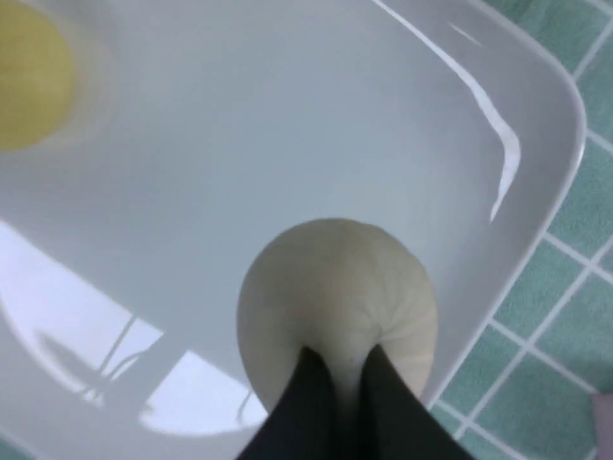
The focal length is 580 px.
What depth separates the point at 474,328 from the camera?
23.4 centimetres

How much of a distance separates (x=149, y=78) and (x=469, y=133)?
13.0 cm

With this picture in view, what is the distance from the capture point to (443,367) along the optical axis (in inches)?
9.30

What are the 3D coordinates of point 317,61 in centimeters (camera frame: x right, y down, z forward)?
(0.4, -6.5, 22.6)

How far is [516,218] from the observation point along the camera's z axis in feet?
0.736

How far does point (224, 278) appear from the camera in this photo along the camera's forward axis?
0.801 feet

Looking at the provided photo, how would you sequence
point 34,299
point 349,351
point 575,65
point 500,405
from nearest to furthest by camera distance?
point 349,351
point 575,65
point 500,405
point 34,299

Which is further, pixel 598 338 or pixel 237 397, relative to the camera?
pixel 237 397

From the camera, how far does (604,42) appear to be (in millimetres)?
213

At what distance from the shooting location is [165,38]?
237mm

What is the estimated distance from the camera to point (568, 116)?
218 mm

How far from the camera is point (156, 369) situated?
0.255 meters

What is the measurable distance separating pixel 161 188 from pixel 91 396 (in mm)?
101

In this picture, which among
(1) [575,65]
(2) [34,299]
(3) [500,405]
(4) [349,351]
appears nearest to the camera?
(4) [349,351]

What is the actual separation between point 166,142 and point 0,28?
0.232ft

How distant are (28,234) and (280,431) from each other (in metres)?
0.213

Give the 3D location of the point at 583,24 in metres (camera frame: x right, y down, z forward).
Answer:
(0.102, -0.075, 0.214)

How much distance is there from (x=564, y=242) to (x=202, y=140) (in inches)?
5.89

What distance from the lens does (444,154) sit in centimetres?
22.0

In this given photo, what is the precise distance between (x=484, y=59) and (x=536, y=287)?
0.090m

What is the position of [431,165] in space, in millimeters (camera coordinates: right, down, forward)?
(48, -25, 221)

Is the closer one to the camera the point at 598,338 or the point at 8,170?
the point at 598,338

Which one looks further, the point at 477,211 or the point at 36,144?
the point at 36,144
